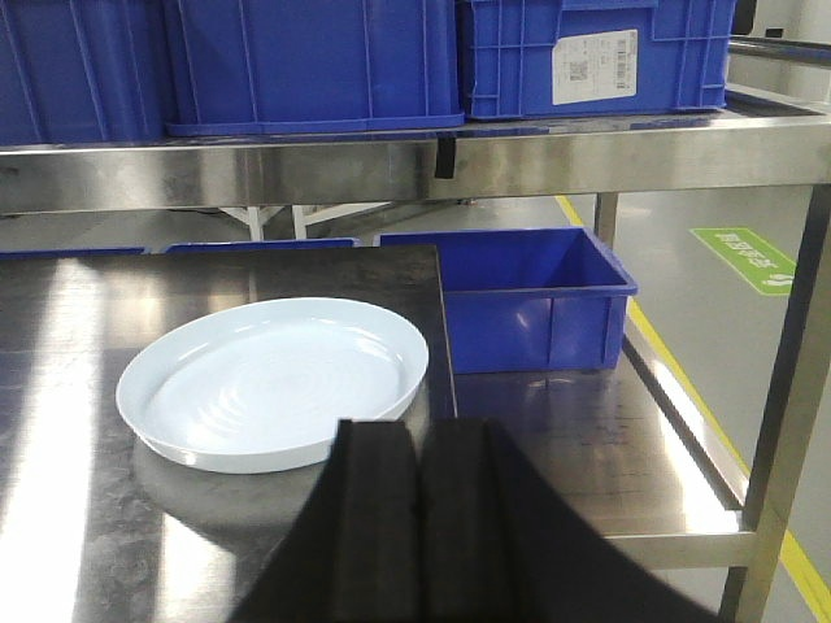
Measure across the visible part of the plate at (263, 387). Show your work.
Physical span: about 17.5 cm
Opposite edges: (122, 416), (427, 354)
Span in the image = sqrt((427 - 122)^2 + (416 - 354)^2) = 311 px
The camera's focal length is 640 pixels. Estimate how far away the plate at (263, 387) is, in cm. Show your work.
Distance from the camera = focal length * physical span / span in the image = 640 * 17.5 / 311 = 36.0 cm
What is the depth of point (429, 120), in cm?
74.5
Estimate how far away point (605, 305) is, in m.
1.09
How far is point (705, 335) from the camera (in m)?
1.77
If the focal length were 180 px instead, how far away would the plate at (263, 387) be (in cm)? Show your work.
Distance from the camera = focal length * physical span / span in the image = 180 * 17.5 / 311 = 10.1 cm
